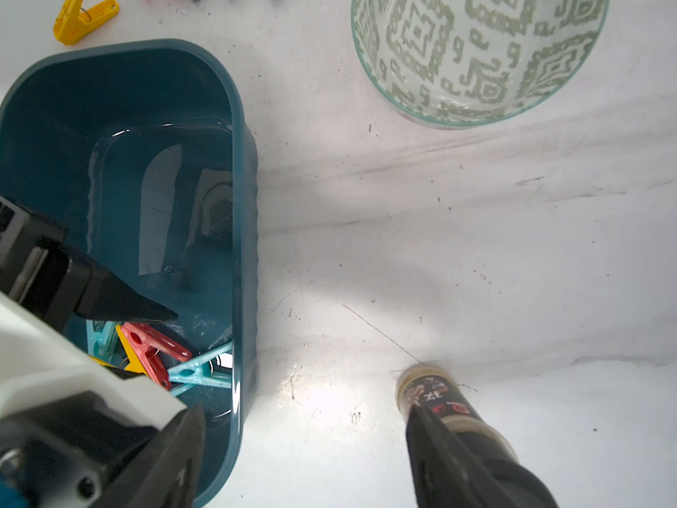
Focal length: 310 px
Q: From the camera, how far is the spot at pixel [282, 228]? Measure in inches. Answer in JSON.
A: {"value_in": 8.7}
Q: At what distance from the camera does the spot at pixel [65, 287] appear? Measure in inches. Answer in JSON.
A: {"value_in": 4.2}
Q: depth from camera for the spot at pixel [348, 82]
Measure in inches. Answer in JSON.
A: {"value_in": 8.6}
